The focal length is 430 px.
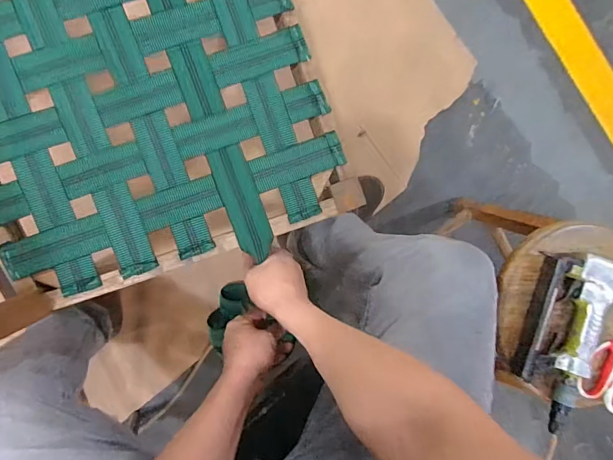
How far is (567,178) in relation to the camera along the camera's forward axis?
1157mm

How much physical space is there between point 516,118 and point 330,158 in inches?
31.36

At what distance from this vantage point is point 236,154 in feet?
1.824

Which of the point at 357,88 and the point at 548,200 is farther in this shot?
the point at 548,200

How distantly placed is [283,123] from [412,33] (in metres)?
0.634

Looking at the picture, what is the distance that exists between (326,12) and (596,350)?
86.1 centimetres

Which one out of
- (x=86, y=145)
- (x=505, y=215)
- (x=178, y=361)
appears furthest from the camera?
(x=178, y=361)

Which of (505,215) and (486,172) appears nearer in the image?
(505,215)

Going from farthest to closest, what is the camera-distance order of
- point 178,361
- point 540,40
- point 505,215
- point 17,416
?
1. point 540,40
2. point 178,361
3. point 505,215
4. point 17,416

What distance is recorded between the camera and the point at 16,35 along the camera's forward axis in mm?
494

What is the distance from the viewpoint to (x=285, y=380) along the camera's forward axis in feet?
1.927

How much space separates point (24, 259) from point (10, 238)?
1.23 inches

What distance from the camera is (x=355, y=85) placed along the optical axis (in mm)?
1035

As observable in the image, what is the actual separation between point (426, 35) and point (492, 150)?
0.326 meters

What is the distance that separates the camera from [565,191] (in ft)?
3.800

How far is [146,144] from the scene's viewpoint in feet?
1.726

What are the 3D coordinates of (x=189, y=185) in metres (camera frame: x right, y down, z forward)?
(-0.152, -0.057, 0.545)

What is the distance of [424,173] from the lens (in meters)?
1.116

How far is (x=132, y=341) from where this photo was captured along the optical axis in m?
0.947

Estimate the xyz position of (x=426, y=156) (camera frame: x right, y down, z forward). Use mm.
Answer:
(304, -188, 1114)

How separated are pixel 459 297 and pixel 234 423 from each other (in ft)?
0.988

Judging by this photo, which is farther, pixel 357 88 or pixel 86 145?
pixel 357 88

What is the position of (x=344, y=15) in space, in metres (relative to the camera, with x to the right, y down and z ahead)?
(0.088, -0.506, 1.020)
